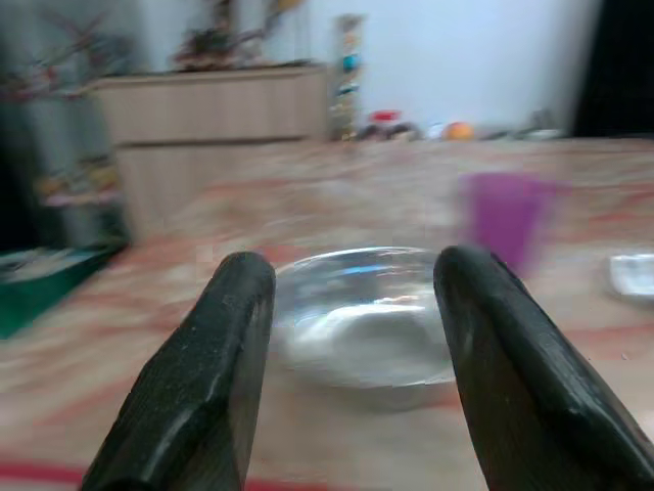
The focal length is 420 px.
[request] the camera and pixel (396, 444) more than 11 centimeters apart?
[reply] Yes.
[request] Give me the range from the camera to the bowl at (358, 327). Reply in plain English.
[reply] Roughly 27.0 centimeters from the viewpoint.
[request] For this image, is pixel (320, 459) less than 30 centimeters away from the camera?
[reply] Yes.
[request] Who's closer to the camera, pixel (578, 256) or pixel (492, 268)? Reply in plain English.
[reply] Should be pixel (492, 268).
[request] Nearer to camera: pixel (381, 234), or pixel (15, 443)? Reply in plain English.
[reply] Pixel (15, 443) is closer to the camera.
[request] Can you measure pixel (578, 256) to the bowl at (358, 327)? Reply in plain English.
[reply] approx 23.3 centimeters
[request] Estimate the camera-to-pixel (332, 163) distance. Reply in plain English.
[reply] About 79.9 centimeters from the camera.
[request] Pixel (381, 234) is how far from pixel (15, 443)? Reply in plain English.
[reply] Roughly 33.3 centimeters in a straight line.
